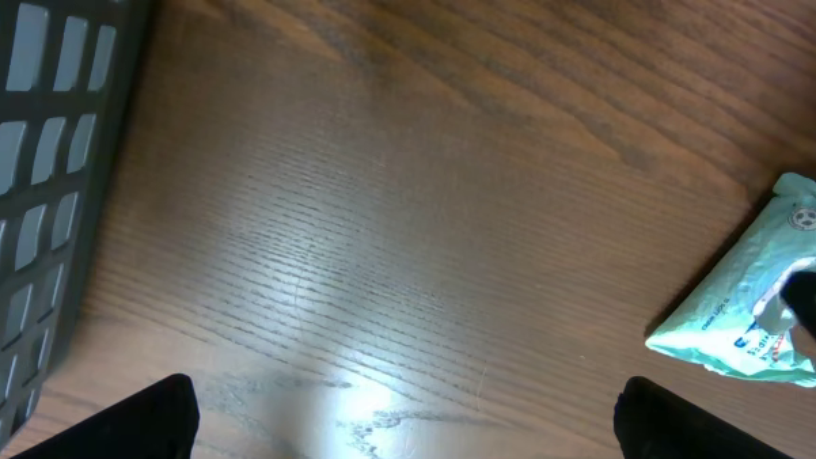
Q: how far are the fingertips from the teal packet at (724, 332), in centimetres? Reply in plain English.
Straight-line range from the fingertips to the teal packet at (724, 332): 23.3 cm.
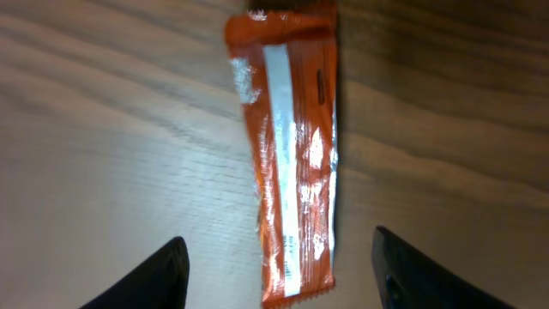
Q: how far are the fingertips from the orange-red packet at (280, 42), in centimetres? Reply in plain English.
Straight-line range from the fingertips to the orange-red packet at (280, 42): 8.5 cm.
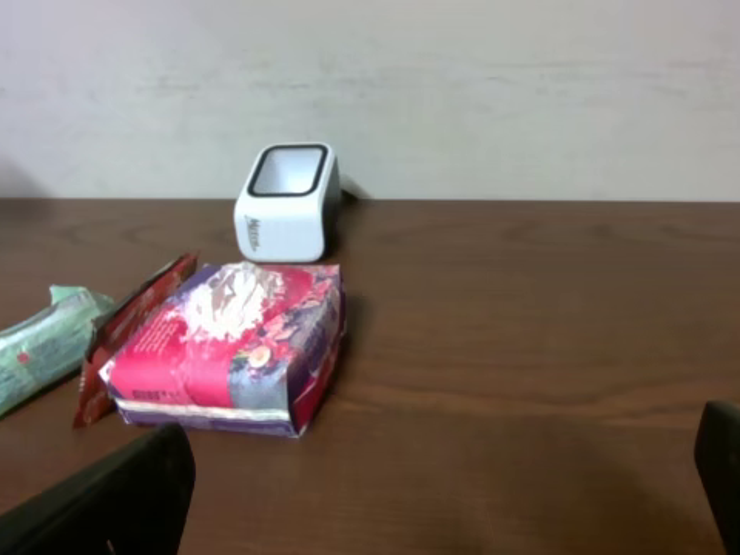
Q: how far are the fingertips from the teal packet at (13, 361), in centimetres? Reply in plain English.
Straight-line range from the fingertips to the teal packet at (13, 361): 36.6 cm.
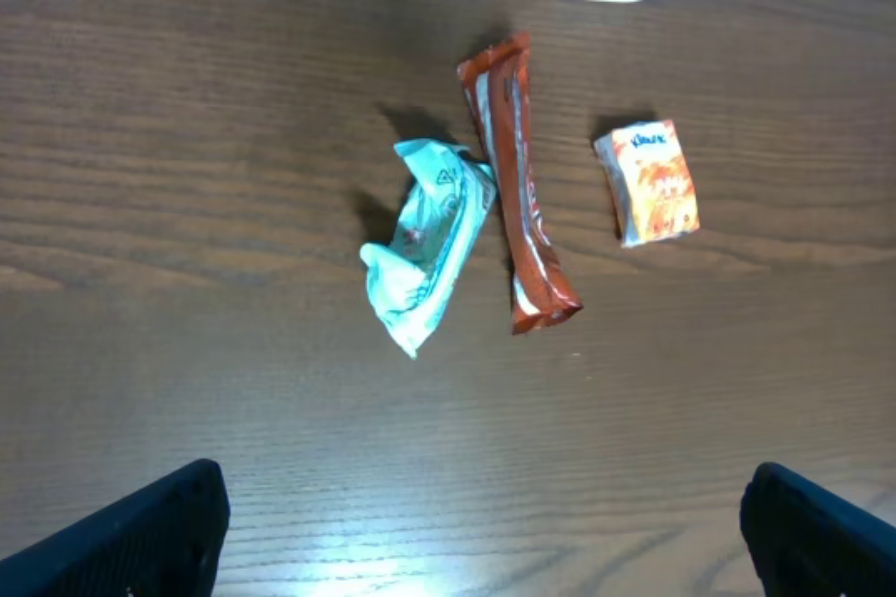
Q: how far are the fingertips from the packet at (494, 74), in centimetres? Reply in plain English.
Straight-line range from the fingertips to the packet at (494, 74): 27.6 cm.
